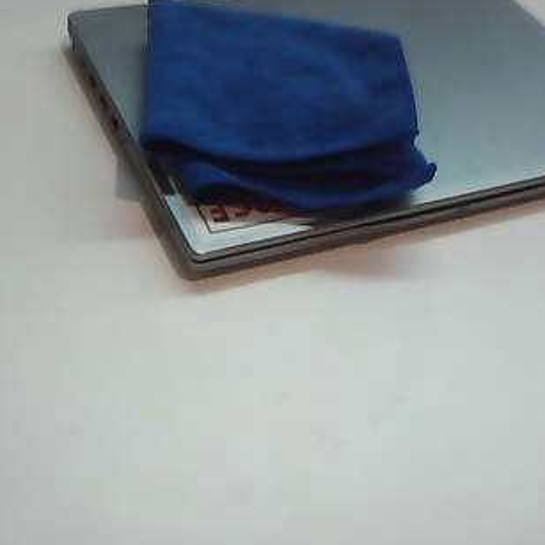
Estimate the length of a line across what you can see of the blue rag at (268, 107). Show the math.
Real span: about 14.1 cm
Endpoints: (145, 97), (416, 119)
Span in the image = sqrt((416 - 145)^2 + (119 - 97)^2) = 272 px
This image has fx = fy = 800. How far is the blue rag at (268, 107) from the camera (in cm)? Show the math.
Distance = focal length * real span / span in the image = 800 * 14.1 / 272 = 41.5 cm
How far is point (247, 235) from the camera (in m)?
0.398
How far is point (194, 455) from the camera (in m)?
0.332
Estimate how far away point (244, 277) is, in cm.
40.6
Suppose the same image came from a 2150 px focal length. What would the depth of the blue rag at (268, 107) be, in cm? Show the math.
Distance = focal length * real span / span in the image = 2150 * 14.1 / 272 = 111.5 cm
